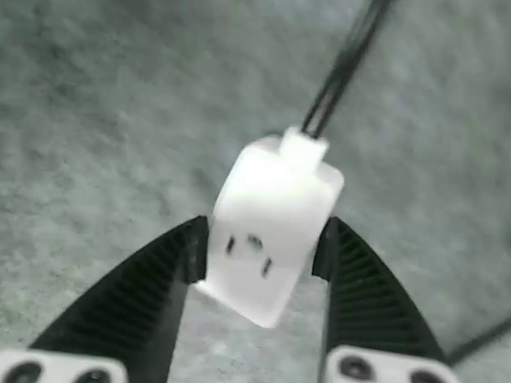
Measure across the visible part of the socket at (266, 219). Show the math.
Real size ≈ 3.1 cm
Edges: (218, 195), (315, 244)
Apparent size = √((315 − 218)² + (244 − 195)²) = 109 px
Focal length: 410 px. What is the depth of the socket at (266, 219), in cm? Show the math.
Distance from the camera = focal length × real size ÷ apparent size = 410 × 3.1 ÷ 109 = 11.7 cm
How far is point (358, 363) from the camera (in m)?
0.073
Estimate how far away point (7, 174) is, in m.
0.126
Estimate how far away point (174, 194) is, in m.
0.128
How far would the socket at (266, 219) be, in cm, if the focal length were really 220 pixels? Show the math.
Distance from the camera = focal length × real size ÷ apparent size = 220 × 3.1 ÷ 109 = 6.3 cm
